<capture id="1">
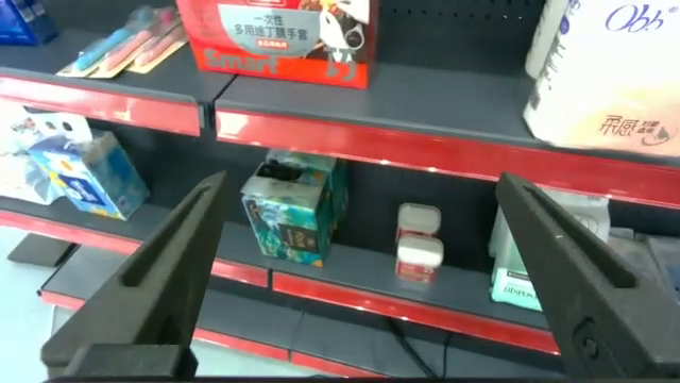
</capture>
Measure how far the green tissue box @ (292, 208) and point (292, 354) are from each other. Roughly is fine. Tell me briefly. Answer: Somewhere around 52 cm.
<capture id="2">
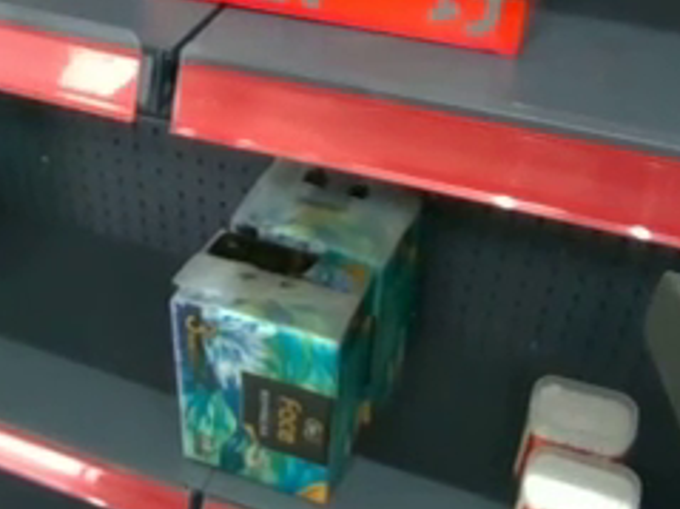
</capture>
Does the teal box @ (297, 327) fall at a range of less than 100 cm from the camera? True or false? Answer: True.
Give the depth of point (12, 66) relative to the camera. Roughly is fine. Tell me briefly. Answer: Close to 54 cm.
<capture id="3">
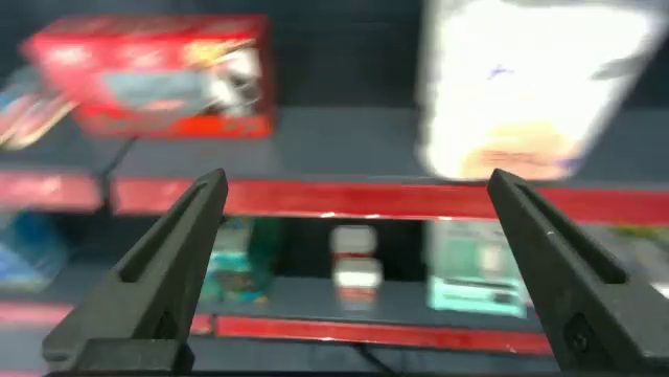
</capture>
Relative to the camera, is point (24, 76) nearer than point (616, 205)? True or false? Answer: False.
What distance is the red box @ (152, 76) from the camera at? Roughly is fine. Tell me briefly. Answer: Roughly 37 cm.
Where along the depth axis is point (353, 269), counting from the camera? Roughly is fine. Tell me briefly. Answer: About 65 cm.
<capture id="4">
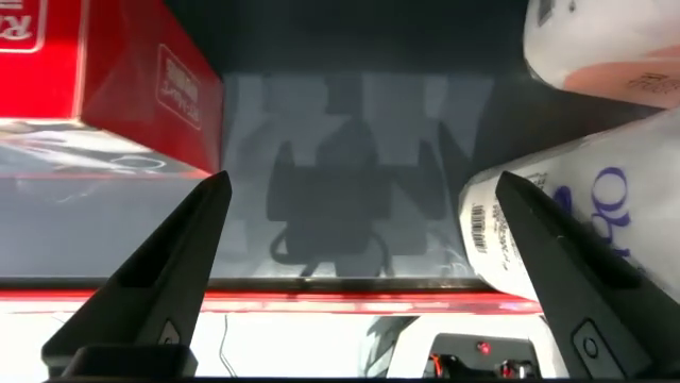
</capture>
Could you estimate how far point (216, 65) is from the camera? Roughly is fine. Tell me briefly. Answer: Somewhere near 23 cm.
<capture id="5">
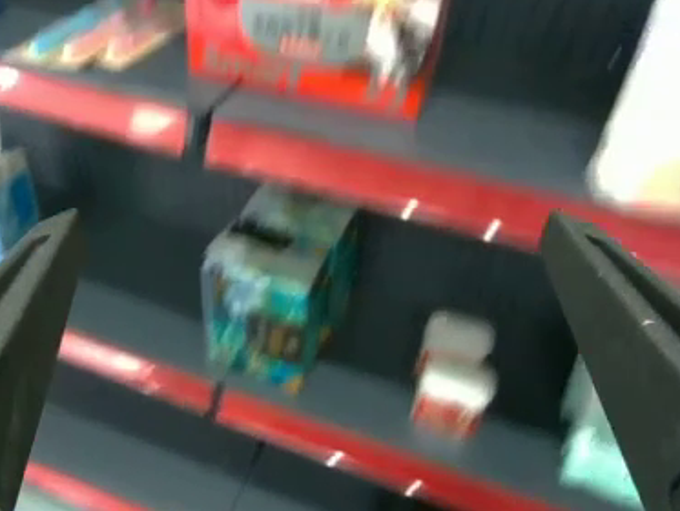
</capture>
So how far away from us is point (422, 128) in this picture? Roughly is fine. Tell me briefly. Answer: Somewhere near 54 cm.
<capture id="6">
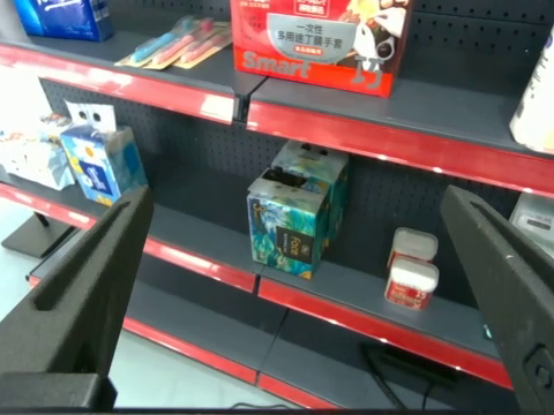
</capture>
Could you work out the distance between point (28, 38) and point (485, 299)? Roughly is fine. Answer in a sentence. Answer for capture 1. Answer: It's about 85 cm.
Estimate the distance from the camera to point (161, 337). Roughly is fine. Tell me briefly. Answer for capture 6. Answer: Somewhere near 100 cm.
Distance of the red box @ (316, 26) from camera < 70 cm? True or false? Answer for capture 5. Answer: True.
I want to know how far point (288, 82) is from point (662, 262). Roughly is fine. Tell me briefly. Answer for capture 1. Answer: 75 cm
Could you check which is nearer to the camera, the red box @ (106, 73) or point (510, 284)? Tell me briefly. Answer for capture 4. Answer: the red box @ (106, 73)
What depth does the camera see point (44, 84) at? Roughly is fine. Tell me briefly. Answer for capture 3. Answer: Maybe 48 cm.
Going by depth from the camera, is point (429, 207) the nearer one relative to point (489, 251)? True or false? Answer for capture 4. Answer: False.
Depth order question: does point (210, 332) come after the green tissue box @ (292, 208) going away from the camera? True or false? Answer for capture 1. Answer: True.
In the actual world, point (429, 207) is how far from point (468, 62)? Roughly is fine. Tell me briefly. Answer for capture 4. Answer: ~10 cm
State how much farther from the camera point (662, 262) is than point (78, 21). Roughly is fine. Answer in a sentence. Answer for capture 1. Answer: The gap is 9 cm.
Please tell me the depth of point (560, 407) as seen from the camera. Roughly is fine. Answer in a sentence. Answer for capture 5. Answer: The camera is 82 cm from point (560, 407).
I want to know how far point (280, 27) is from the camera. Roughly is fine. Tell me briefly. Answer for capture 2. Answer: 55 cm.
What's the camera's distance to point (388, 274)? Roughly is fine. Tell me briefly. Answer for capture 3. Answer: Close to 72 cm.
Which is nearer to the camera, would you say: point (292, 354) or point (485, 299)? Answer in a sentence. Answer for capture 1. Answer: That would be point (485, 299).
